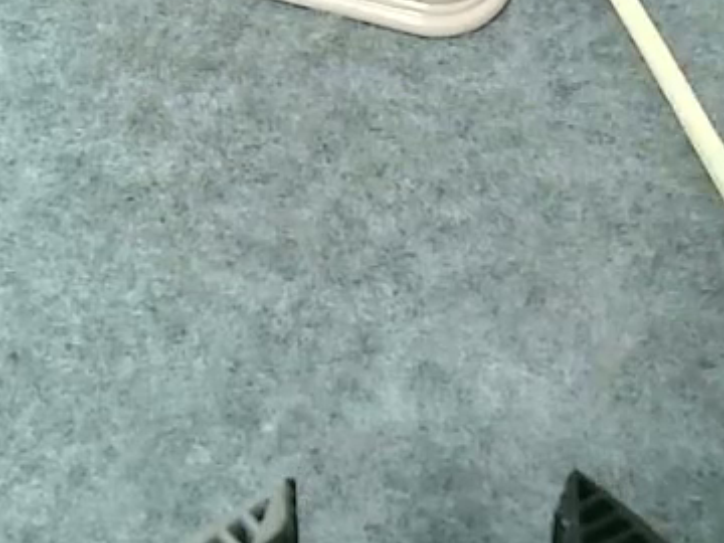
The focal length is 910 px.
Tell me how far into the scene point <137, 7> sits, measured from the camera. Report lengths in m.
0.241 m
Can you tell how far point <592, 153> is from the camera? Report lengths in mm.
215 mm
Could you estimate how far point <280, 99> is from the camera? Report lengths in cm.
22.6 cm
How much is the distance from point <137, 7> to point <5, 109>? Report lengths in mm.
42 mm
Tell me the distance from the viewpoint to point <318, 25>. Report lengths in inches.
9.3 in
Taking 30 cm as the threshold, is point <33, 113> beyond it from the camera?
nope
